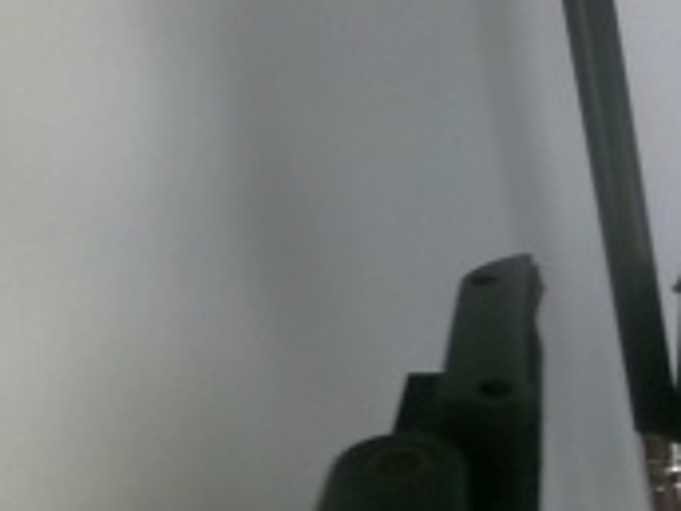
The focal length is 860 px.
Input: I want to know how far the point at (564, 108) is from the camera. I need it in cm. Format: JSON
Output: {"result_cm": 14.5}
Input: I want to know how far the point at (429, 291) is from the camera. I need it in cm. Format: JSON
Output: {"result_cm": 15.3}
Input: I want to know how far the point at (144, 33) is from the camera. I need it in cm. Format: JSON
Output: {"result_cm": 16.8}
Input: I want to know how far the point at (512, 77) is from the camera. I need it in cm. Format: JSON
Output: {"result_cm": 14.8}
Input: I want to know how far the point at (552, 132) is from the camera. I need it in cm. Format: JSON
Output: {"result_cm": 14.6}
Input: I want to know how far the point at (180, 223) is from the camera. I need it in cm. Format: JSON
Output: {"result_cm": 16.7}
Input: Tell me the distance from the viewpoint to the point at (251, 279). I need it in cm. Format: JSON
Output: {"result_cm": 16.3}
